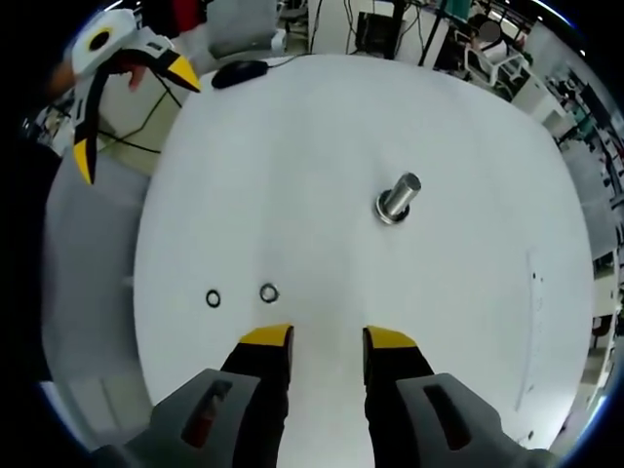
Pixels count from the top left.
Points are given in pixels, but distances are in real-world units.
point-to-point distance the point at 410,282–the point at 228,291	185mm
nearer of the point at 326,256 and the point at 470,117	the point at 326,256
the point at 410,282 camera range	194mm
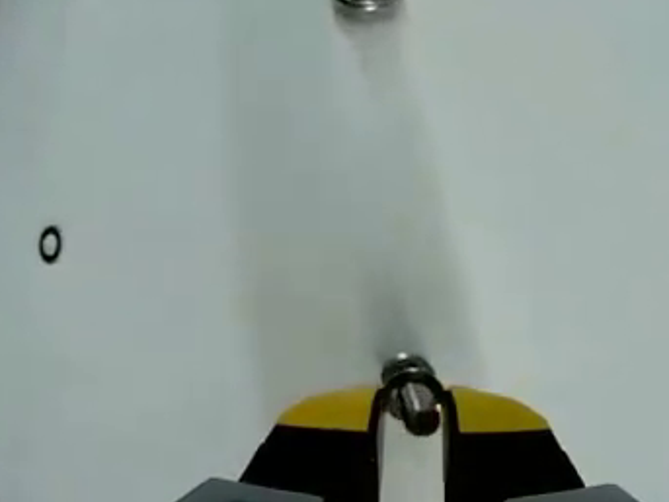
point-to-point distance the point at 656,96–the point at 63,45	346mm
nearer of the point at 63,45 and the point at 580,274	the point at 580,274
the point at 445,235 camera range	161mm
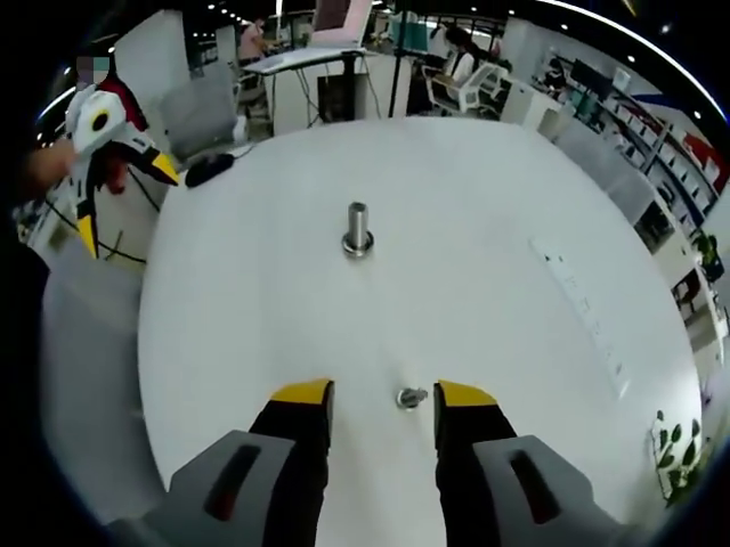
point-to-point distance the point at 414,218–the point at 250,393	289mm
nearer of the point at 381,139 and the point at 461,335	the point at 461,335
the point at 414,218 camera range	320mm
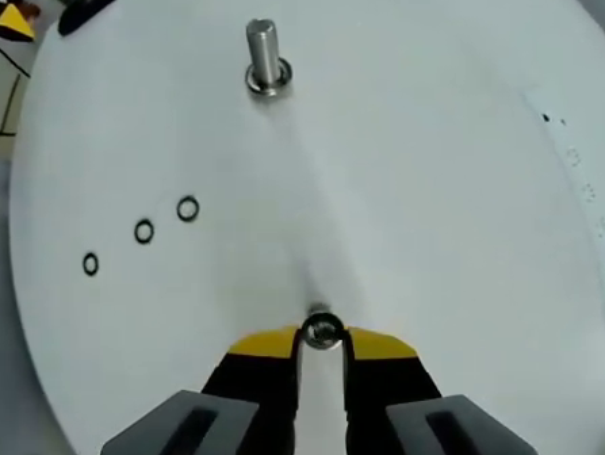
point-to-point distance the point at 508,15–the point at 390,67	258mm
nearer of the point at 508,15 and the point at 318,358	the point at 318,358
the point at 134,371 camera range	168mm
